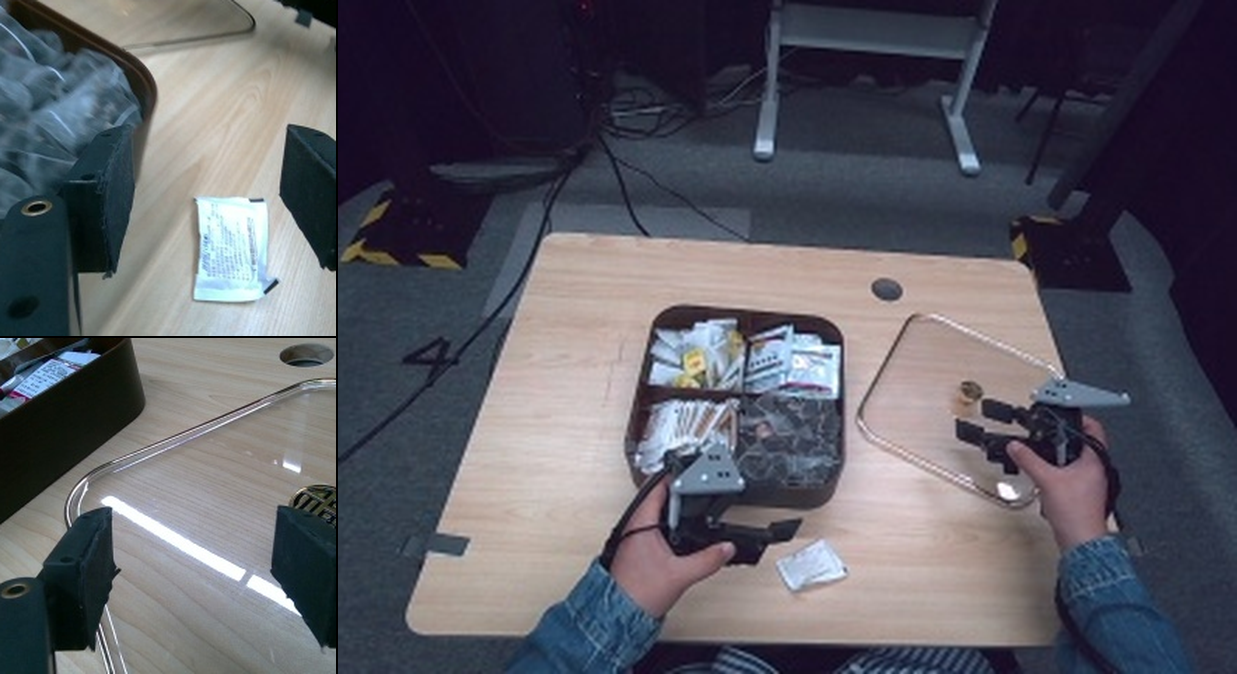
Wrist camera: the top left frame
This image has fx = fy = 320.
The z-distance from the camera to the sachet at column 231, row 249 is 19.2 cm.
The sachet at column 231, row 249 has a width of 4.3 cm.
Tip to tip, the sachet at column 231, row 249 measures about 6.6 cm.
